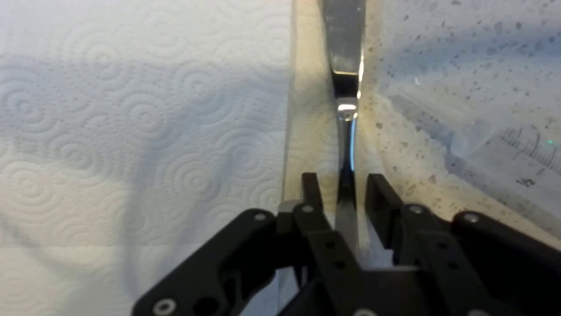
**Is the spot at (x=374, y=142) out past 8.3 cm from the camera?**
Yes.

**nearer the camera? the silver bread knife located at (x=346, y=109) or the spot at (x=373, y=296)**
The spot at (x=373, y=296).

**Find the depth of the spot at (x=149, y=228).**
16.7 cm.

